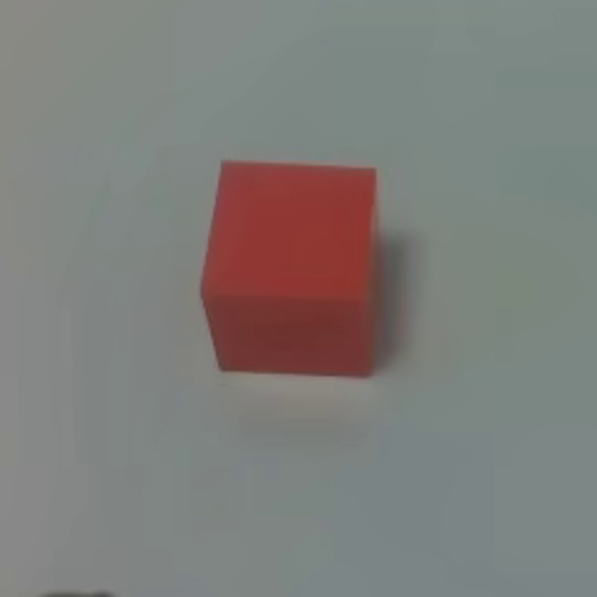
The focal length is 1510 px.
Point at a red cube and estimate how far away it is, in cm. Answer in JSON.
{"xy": [289, 297], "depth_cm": 37.3}
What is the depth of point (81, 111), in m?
0.45
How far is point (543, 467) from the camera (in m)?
0.38
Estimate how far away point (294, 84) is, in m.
0.46
